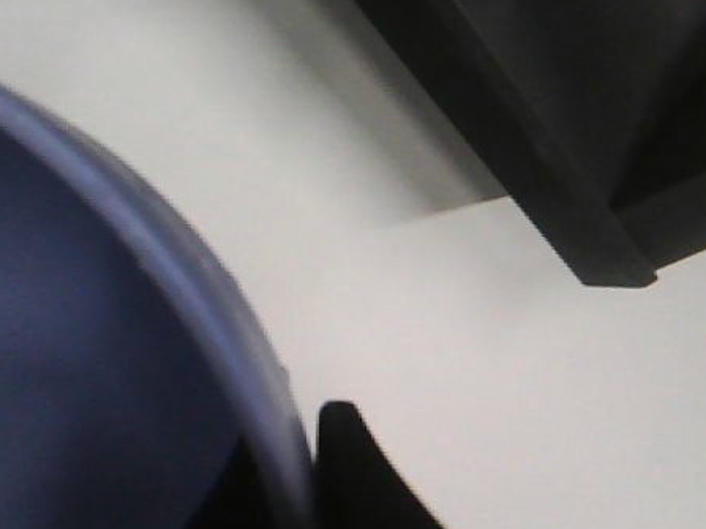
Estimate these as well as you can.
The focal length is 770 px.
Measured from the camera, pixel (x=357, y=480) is 91 mm away.
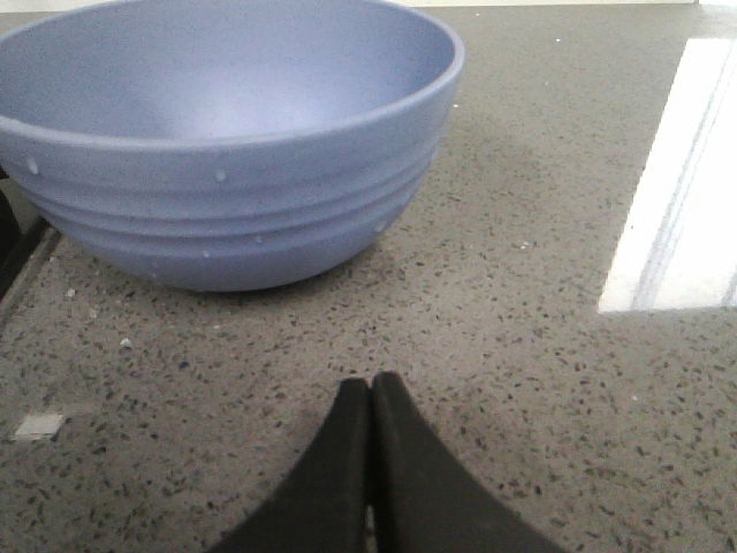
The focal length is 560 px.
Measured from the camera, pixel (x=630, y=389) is 166 mm away.
